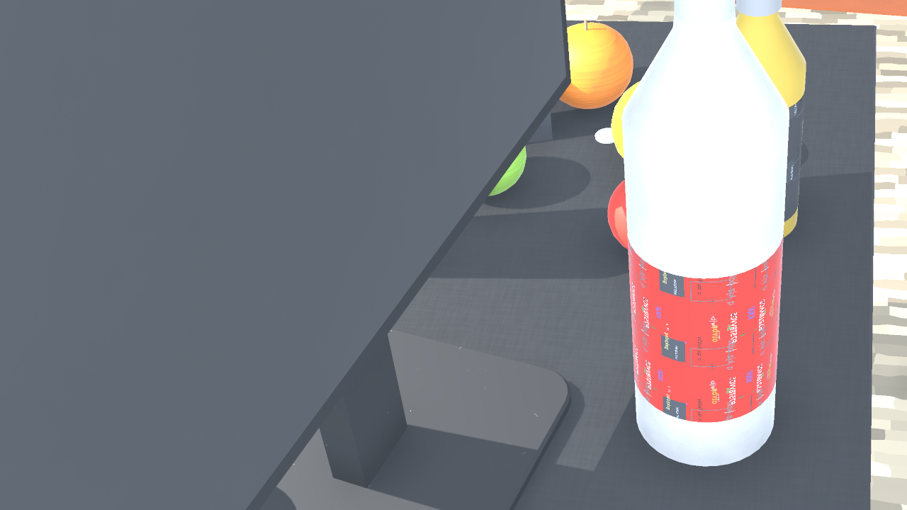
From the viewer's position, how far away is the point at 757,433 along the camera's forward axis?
78.9 centimetres

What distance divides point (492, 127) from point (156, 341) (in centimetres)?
34.3

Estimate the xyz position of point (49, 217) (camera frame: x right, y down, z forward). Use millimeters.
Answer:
(-154, -14, 488)

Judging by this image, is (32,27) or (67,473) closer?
(32,27)

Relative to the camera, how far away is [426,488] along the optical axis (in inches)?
31.36

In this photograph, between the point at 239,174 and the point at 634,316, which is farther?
the point at 634,316

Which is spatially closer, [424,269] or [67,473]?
[67,473]

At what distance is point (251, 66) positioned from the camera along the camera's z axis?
586 mm

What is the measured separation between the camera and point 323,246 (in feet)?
2.217

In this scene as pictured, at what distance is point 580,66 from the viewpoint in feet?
3.518

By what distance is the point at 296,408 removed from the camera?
2.244 ft

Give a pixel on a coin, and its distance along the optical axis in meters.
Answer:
(604,136), 1.081 meters

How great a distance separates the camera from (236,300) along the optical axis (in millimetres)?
612

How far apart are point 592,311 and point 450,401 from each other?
0.134 metres

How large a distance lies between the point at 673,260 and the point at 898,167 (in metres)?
1.591

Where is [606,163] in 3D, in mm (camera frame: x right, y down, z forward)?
(126, -75, 1054)

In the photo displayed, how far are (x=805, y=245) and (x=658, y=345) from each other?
9.83 inches

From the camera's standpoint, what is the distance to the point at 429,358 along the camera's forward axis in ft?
2.910
